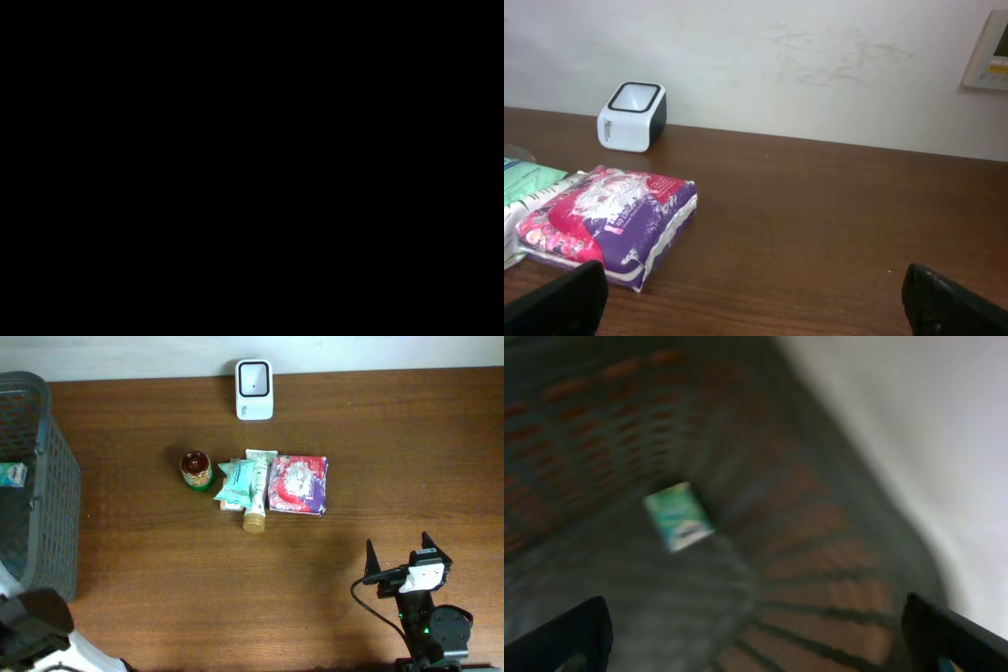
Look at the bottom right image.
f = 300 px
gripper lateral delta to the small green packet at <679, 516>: left 10.2 cm
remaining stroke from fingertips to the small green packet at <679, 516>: 27.1 cm
